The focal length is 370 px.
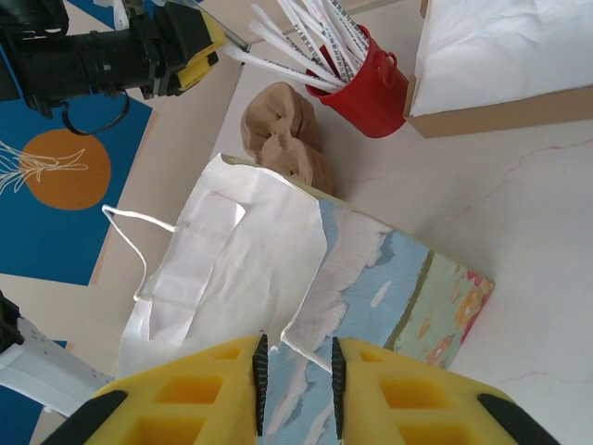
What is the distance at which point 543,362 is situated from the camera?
1.016 ft

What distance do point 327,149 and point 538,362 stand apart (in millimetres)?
383

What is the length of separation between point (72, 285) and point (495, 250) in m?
0.78

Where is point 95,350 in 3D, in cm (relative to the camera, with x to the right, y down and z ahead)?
(-45.0, 29.0, 81.6)

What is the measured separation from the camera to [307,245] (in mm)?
345

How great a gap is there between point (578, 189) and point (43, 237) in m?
0.84

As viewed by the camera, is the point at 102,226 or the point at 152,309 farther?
the point at 102,226

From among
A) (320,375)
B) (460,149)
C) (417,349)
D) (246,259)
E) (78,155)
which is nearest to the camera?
(320,375)

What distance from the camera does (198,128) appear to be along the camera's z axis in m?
0.89

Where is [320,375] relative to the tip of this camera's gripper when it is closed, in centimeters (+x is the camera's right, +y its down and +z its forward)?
(1.4, 5.8, 12.4)

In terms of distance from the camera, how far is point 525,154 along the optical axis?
1.199 feet

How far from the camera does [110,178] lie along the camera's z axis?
773mm

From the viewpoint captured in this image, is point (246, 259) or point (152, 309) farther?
point (246, 259)

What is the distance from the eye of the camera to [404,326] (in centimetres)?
26.5

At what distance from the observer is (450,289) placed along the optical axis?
294 mm

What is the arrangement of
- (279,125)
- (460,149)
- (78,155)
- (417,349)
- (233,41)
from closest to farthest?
(417,349)
(460,149)
(279,125)
(78,155)
(233,41)

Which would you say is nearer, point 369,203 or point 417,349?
point 417,349

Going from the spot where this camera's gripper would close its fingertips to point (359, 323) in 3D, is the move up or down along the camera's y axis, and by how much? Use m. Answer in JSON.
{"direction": "down", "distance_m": 0.029}

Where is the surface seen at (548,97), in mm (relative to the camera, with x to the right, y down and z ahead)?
(226, -111, 322)

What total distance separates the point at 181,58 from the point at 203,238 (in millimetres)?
204

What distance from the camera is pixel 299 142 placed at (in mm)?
479

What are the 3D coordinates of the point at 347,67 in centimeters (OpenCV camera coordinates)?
(6.6, -19.3, 45.1)

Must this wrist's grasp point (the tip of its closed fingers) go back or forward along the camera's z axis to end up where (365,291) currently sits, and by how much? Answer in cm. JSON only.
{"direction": "forward", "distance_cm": 13.0}

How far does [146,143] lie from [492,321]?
0.75m

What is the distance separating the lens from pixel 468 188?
0.40 m

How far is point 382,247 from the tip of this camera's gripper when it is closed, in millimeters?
140

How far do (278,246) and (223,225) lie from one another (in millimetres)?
57
